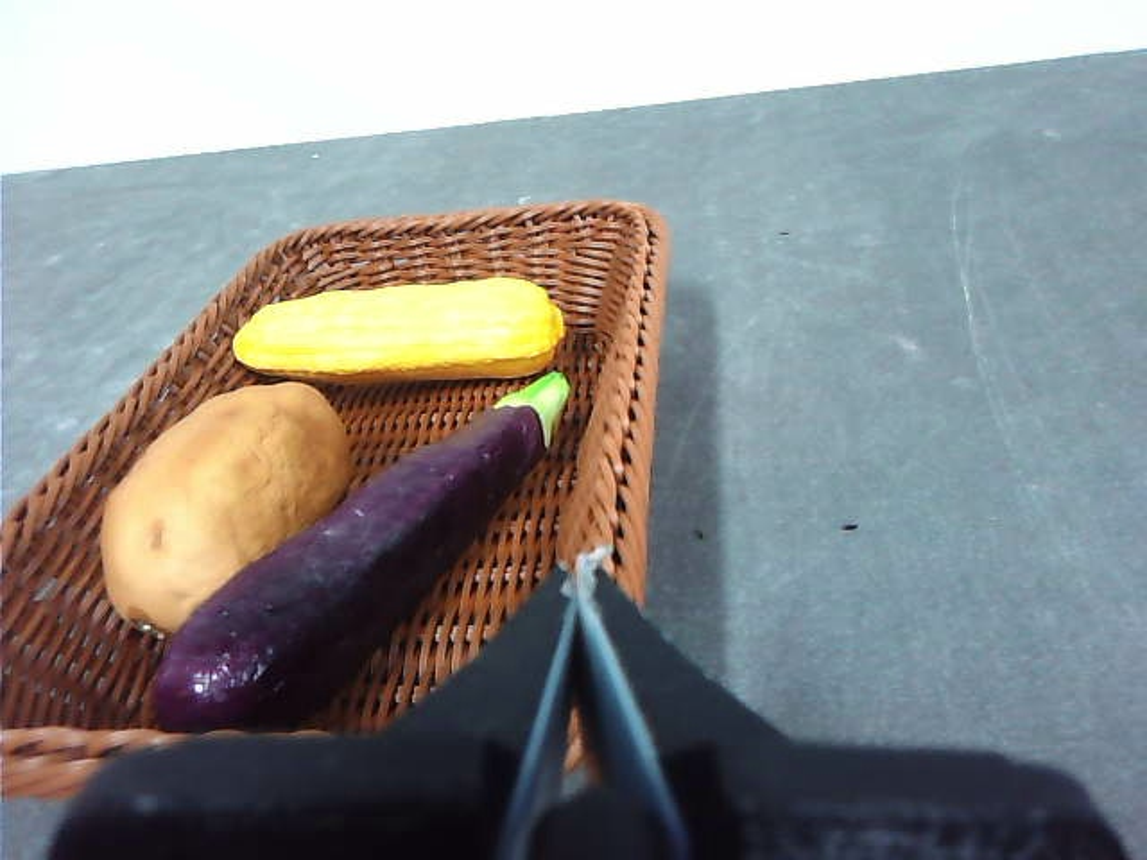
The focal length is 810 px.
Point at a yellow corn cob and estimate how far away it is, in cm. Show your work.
Position in the image: (495, 326)
Opposite edges: (235, 338), (562, 325)
Apparent span = √((562 − 235)² + (338 − 325)²) = 327 px
Physical span ≈ 13.3 cm
Depth = focal length × physical span / apparent span = 810 × 13.3 / 327 = 32.9 cm
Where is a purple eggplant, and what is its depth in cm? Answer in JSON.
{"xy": [264, 653], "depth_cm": 20.3}
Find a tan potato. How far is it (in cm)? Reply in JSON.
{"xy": [253, 466], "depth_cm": 24.6}
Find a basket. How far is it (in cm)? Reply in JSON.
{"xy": [77, 663], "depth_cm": 23.8}
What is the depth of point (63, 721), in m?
0.226
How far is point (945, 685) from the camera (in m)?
0.230
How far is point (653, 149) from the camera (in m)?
0.599
